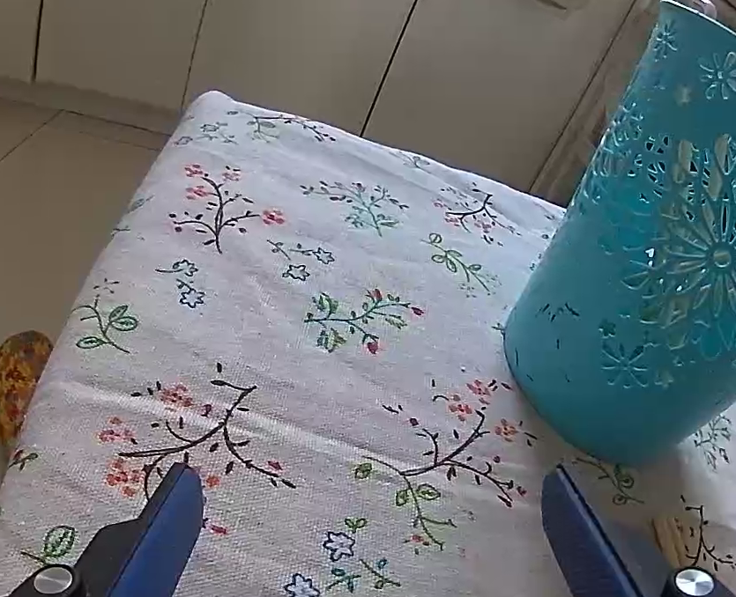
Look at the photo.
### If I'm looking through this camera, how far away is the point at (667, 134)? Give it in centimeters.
around 14.7 cm

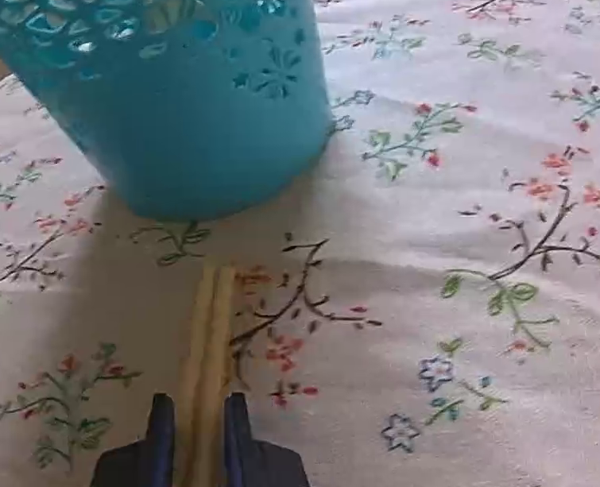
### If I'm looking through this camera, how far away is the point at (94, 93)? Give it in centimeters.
around 12.9 cm

